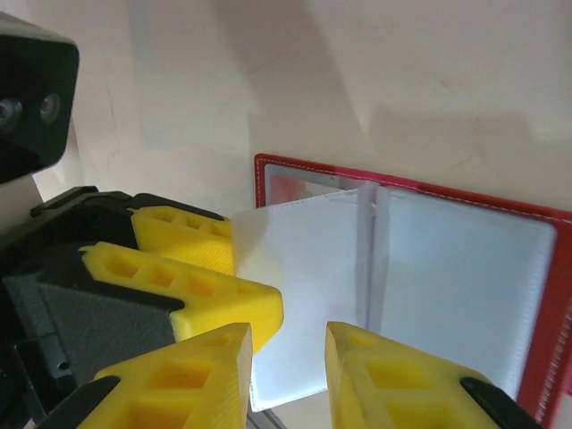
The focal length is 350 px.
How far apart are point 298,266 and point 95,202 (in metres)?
0.09

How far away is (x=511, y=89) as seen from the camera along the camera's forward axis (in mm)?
107

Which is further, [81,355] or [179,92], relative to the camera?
[179,92]

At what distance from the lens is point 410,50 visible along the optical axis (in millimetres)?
127

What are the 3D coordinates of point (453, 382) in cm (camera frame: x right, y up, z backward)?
(3.0, -3.0, -6.1)

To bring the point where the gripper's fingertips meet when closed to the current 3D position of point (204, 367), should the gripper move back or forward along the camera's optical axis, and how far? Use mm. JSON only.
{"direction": "back", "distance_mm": 24}

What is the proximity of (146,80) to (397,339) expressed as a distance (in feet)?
0.95

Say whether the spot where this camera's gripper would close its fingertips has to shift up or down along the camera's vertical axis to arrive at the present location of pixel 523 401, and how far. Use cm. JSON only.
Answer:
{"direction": "down", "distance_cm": 3.1}

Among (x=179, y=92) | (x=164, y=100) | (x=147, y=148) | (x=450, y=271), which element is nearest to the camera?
(x=450, y=271)

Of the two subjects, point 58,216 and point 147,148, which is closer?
point 58,216

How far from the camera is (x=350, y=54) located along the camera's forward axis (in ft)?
0.48

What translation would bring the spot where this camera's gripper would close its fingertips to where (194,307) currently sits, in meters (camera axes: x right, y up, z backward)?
(-0.026, 0.008, -0.003)

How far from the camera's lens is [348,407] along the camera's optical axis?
6.4 centimetres

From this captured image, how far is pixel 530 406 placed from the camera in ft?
0.39

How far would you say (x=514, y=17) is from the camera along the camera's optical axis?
0.335 feet

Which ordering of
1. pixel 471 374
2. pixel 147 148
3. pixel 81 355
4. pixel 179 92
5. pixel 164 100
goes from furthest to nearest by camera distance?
pixel 147 148
pixel 164 100
pixel 179 92
pixel 81 355
pixel 471 374

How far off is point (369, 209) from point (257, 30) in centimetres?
11.4

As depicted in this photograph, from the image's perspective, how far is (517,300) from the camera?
110 millimetres

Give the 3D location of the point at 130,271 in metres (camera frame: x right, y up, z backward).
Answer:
(-0.048, -0.018, -0.109)

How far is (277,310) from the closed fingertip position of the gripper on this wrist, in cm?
2.2

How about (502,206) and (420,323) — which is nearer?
(502,206)

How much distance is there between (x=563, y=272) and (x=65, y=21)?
22.76 inches

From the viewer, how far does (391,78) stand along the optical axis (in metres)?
0.14

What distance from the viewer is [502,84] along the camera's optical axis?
10.8cm

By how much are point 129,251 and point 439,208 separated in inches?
4.15

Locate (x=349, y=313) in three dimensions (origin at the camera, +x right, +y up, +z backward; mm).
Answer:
(31, -47, -168)
